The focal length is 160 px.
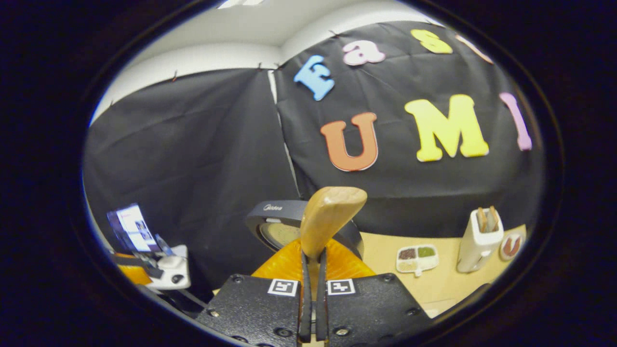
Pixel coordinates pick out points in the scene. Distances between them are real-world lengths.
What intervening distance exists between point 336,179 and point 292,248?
0.715 meters

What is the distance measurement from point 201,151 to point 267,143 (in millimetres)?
508

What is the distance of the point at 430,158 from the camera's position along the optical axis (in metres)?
0.520

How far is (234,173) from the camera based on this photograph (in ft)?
3.413

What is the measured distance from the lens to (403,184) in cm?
61.3

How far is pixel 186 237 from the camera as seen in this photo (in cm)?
74.4

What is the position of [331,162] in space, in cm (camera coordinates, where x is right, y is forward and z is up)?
(11.6, 80.6, 8.0)

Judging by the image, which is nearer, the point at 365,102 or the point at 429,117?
the point at 429,117

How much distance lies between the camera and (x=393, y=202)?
65.3cm

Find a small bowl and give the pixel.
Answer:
(510, 246)

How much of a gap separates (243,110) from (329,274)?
3.784ft

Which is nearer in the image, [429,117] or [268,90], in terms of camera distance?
[429,117]

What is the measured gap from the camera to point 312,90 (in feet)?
2.596

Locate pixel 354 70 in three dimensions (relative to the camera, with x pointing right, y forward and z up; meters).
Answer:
(0.242, 0.632, 0.660)

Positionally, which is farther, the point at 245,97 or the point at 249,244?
the point at 249,244

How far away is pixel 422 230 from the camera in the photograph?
1.814ft

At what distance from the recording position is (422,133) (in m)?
0.523

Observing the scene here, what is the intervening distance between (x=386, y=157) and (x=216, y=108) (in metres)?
1.141

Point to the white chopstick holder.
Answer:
(479,240)
